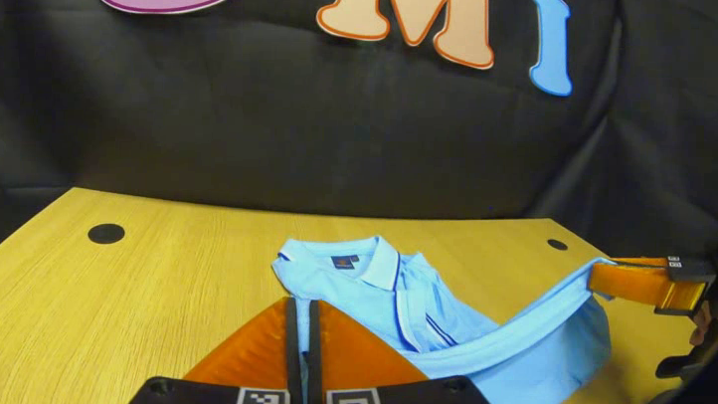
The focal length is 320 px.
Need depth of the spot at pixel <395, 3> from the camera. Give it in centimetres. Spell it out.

Thirty-nine centimetres

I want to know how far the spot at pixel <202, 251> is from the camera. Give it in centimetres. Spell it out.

Thirty-eight centimetres

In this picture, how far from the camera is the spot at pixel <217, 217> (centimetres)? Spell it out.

Forty-seven centimetres

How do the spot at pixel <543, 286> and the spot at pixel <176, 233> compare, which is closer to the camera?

The spot at pixel <176, 233>

